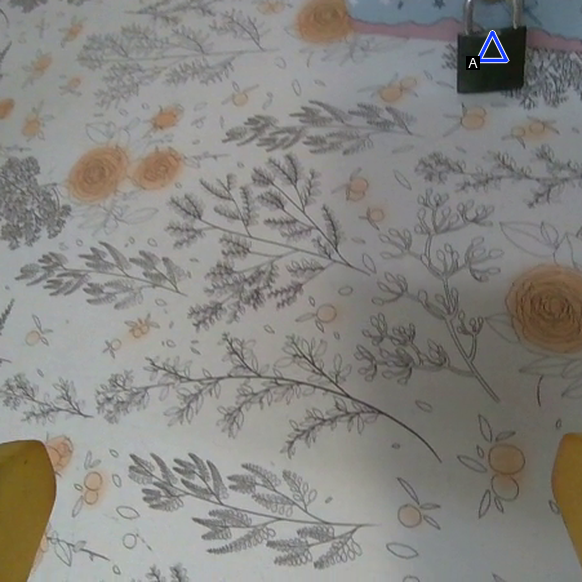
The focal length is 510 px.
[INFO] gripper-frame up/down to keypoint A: Up: 68 millimetres
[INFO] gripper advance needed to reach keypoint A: 197 millimetres
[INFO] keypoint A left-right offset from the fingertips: Right: 95 millimetres
